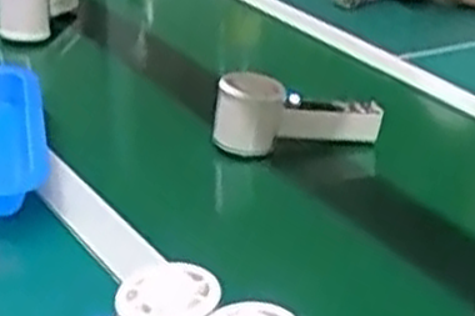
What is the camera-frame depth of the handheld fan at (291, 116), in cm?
83.4
